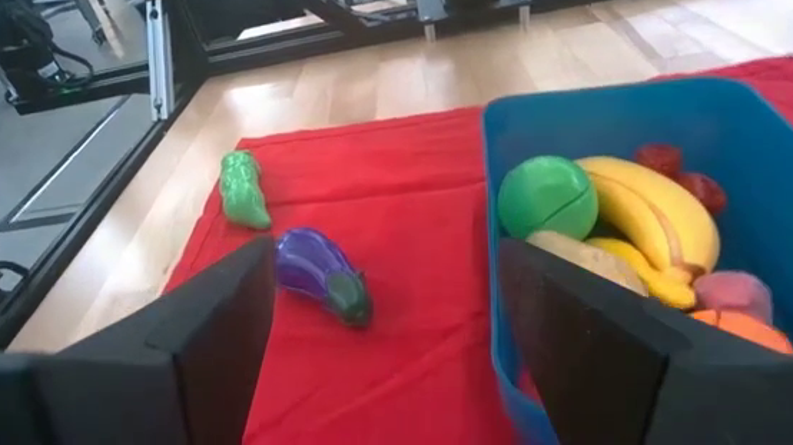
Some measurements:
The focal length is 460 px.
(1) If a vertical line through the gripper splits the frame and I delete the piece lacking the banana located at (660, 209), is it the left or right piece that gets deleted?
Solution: left
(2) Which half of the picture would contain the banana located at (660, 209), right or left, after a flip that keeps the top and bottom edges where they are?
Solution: left
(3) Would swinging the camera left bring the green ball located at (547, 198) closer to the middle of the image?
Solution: no
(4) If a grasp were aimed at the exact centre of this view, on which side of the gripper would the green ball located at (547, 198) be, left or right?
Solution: right
